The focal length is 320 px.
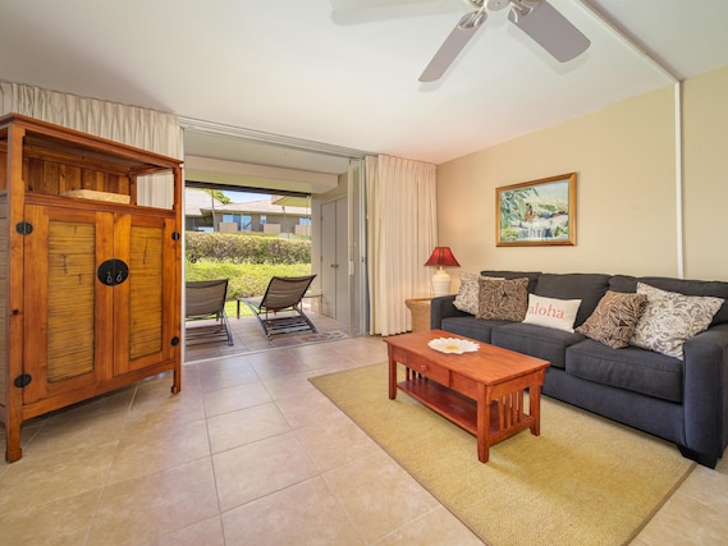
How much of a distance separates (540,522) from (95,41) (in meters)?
3.49

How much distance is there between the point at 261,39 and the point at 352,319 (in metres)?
3.07

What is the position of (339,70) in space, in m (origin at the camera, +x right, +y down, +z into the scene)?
(-0.18, -1.48, 2.33)

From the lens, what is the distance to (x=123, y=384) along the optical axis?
6.96 ft

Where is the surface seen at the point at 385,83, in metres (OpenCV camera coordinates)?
(0.17, -1.49, 2.51)

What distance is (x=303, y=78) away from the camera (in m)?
2.43

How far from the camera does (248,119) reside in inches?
123

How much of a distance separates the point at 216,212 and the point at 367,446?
222 inches

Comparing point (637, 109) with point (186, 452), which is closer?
point (186, 452)

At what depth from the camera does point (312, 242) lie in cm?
643

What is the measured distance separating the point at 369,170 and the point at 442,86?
69.4 inches

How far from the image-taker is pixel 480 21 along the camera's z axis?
1442mm

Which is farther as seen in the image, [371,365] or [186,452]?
[371,365]

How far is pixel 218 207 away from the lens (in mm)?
6149

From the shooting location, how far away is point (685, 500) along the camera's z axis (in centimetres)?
141

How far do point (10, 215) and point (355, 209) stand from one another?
3.47 metres

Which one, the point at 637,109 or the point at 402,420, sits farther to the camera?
the point at 637,109

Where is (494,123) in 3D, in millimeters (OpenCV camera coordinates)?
(1320, -1520, 3269)

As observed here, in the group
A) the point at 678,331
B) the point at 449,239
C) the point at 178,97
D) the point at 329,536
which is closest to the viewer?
the point at 329,536

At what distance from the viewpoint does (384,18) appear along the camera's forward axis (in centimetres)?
166

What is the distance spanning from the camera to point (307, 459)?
5.52 ft

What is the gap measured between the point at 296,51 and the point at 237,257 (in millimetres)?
5176

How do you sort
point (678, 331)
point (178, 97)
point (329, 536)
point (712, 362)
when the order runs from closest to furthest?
point (329, 536)
point (712, 362)
point (678, 331)
point (178, 97)
